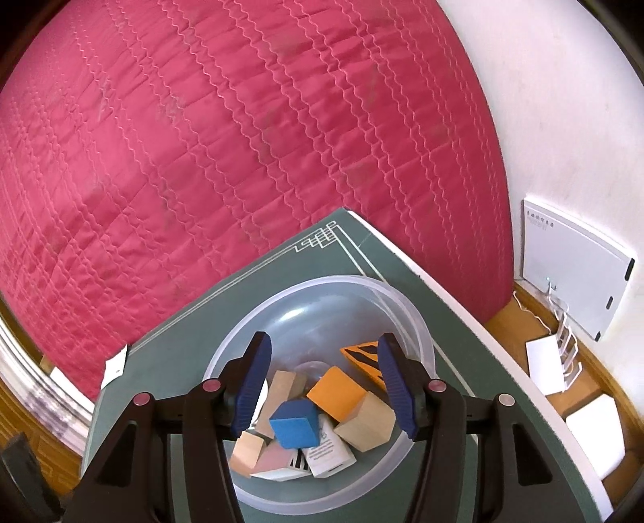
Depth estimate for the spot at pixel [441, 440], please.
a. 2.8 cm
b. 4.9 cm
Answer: b.
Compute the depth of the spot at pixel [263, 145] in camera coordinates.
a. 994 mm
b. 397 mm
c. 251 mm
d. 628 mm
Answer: b.
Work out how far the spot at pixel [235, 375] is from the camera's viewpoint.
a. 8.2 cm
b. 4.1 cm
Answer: a.
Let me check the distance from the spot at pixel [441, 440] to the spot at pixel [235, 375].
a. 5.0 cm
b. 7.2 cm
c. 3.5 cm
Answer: b.
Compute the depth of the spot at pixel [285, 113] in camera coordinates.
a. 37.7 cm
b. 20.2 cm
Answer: a.
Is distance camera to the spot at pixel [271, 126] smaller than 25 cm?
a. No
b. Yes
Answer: a.
